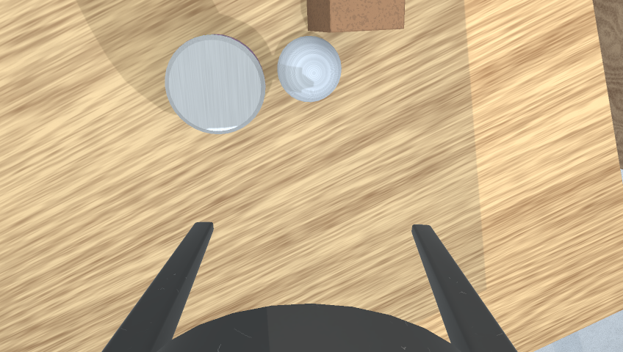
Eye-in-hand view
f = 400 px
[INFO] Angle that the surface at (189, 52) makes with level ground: 1°
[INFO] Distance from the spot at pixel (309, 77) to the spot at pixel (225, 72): 73mm
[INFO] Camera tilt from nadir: 22°
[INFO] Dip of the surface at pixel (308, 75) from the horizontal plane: 10°
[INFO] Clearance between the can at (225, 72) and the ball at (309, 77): 12mm
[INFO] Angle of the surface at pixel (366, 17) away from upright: 90°
